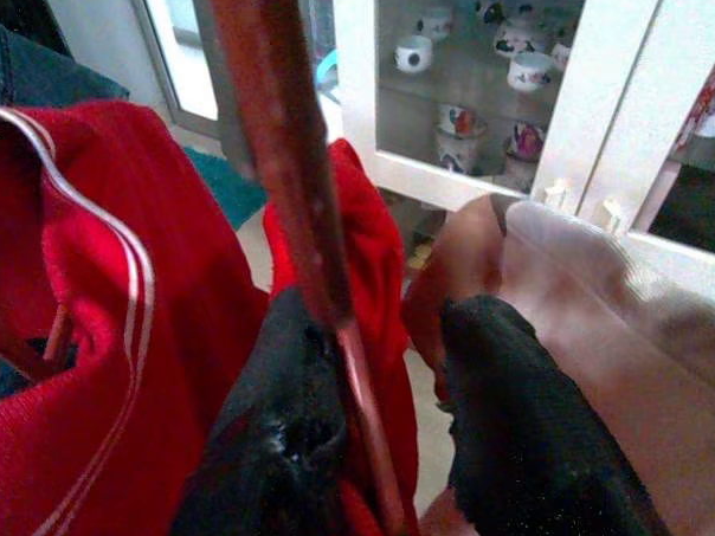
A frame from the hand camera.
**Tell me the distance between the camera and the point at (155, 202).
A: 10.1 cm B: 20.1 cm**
B

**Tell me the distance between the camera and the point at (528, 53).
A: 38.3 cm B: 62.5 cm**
B

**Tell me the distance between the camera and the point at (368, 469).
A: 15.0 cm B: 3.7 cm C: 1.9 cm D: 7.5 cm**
D

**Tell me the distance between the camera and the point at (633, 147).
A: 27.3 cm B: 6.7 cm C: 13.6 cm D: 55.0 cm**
D

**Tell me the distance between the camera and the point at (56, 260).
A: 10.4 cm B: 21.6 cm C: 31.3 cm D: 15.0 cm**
D

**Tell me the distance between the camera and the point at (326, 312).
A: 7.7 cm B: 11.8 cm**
A

